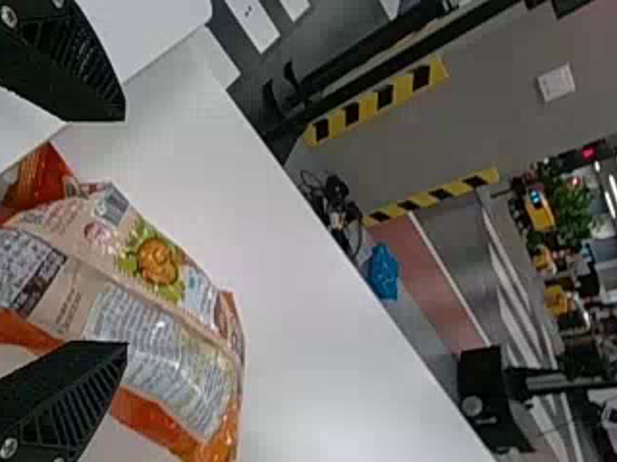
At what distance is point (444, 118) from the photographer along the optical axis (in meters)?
2.11

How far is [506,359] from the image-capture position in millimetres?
3403

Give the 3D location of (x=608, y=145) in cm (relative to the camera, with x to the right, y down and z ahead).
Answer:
(536.8, -154.5, 783.9)

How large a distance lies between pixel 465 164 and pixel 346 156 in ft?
2.05

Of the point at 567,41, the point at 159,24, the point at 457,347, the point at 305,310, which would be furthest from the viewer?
the point at 457,347

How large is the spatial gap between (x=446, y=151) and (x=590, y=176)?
8547 mm

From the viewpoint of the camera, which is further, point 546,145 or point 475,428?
point 475,428

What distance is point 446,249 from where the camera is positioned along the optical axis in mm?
4144

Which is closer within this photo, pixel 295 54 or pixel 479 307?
pixel 295 54

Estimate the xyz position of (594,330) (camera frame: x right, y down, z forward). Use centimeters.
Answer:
(668.7, 233.2, 1022.5)

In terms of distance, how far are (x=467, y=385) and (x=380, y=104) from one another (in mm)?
2110

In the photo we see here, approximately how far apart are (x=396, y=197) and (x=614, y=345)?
11.42 meters

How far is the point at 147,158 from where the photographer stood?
0.39 metres

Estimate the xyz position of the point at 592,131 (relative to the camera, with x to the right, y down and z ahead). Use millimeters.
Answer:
(1307, -459, 2007)

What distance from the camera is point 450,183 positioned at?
232.6 cm

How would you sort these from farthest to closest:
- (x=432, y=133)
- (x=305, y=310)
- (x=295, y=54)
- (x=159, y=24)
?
1. (x=295, y=54)
2. (x=432, y=133)
3. (x=305, y=310)
4. (x=159, y=24)

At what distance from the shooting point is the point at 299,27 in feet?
9.55

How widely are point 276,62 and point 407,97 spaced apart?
80.3cm

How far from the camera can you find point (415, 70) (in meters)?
2.04

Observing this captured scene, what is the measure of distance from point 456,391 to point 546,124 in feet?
6.37

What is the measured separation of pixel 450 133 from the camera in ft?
7.05

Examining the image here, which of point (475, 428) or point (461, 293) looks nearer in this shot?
point (475, 428)

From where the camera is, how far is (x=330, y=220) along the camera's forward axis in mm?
2209
